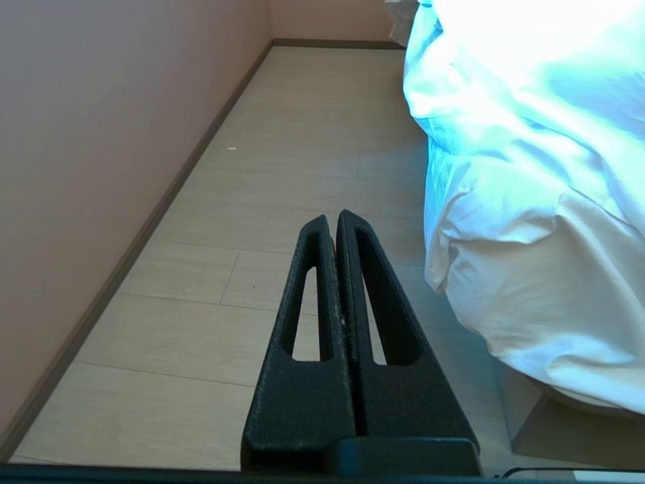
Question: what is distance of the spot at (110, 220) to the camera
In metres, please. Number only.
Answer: 1.006

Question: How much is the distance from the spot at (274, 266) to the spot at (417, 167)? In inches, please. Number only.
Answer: 26.2

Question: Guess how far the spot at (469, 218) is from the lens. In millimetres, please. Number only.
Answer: 475

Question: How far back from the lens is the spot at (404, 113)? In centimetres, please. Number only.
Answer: 183.5

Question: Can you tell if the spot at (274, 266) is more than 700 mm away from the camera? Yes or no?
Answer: Yes

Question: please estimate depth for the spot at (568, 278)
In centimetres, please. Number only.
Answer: 46.6

